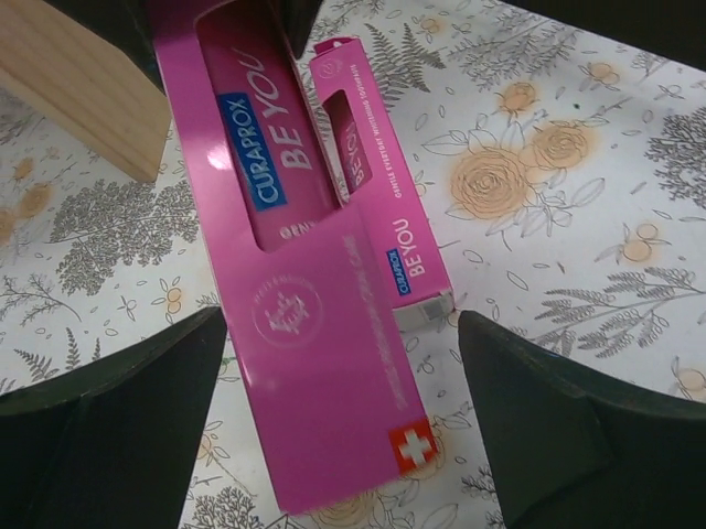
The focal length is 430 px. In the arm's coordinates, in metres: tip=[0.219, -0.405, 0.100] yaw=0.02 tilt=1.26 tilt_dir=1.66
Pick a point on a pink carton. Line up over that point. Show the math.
Pink carton: pixel (342, 423)
Where the gripper would land: (340, 320)
Gap right in the picture ≈ 0.012 m
Gap up in the picture ≈ -0.035 m
Picture right, in the arm's axes = (cos(yaw), sin(yaw)) = (cos(0.02), sin(0.02)) = (1.000, 0.020)
Picture up, in the arm's axes = (-sin(yaw), cos(yaw)) = (-0.020, 1.000)
Move = gap right × picture right + gap up × picture up = 0.012 × (1.000, 0.020) + (-0.035) × (-0.020, 1.000) = (0.013, -0.035) m
Target = tip + move = (0.219, -0.405) + (0.013, -0.035) = (0.232, -0.440) m
Length of the move = √(0.013² + (-0.035)²) = 0.037 m
Lined up already (within 0.02 m)? 0.037 ≥ 0.02, so no
